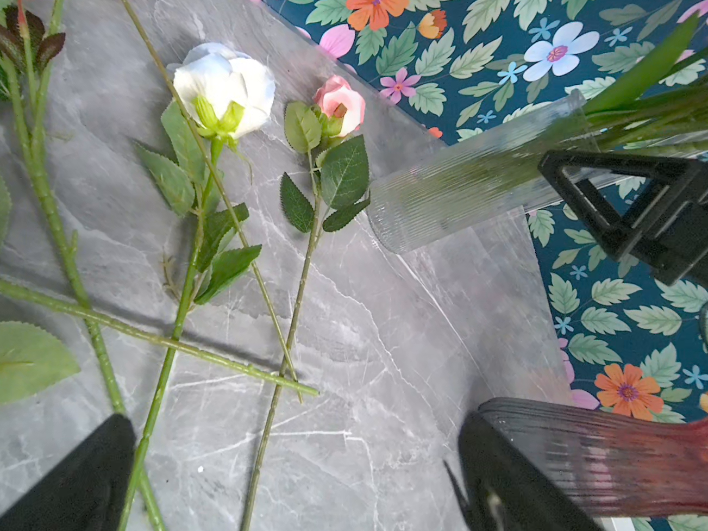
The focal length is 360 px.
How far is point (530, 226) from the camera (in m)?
0.822
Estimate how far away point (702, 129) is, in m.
0.233
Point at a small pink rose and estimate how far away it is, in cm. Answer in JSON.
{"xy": [339, 101], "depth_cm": 35.8}
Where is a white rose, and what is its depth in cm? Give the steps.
Location: (219, 74)
Edge pixels: (178, 67), (270, 111)
Apparent size = sqrt((270 - 178)^2 + (111 - 67)^2) = 102 px
Real size ≈ 6.9 cm
Distance from the camera = focal length * real size / apparent size = 360 * 6.9 / 102 = 24.4 cm
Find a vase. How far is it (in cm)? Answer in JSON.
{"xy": [632, 468], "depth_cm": 32.0}
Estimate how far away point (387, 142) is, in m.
0.474
